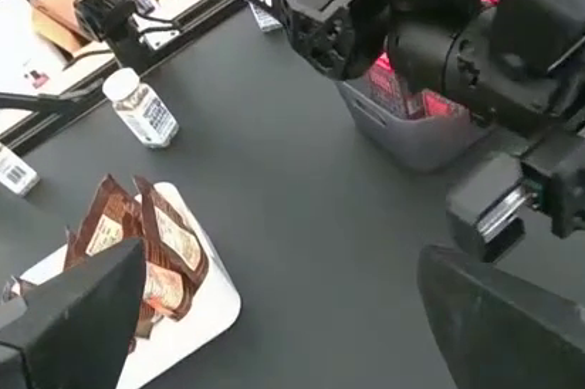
What about the packet at (166, 232), within 160 millimetres of the jaw tips?
Answer:
No
